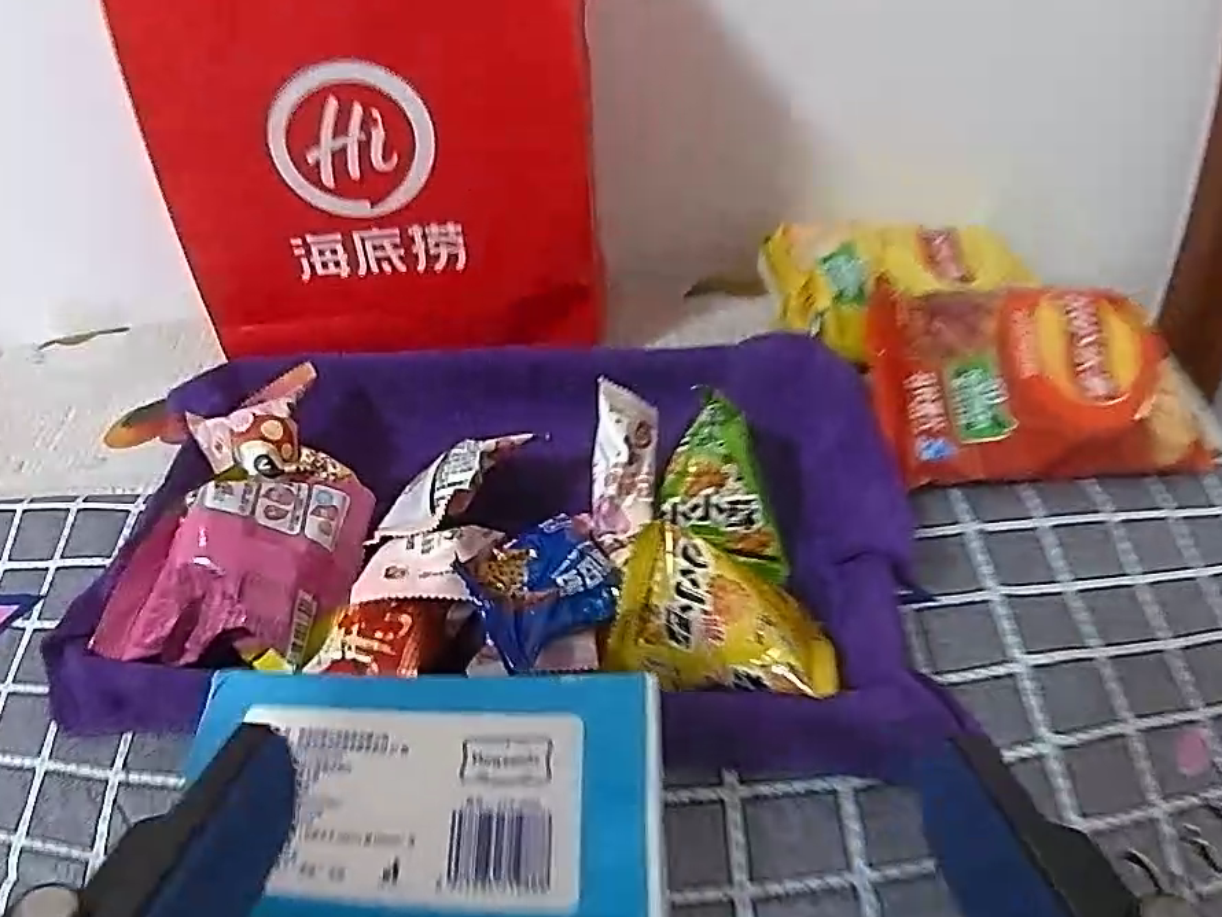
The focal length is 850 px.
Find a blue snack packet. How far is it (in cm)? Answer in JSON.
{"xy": [543, 585], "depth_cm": 31.2}
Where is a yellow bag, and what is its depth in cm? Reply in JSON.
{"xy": [817, 268], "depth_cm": 45.5}
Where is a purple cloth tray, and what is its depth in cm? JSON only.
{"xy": [383, 411], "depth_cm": 43.8}
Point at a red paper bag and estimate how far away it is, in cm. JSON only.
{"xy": [360, 95], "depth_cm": 34.7}
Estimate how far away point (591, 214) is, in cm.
40.8
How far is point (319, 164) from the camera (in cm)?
37.3
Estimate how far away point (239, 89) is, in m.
0.34
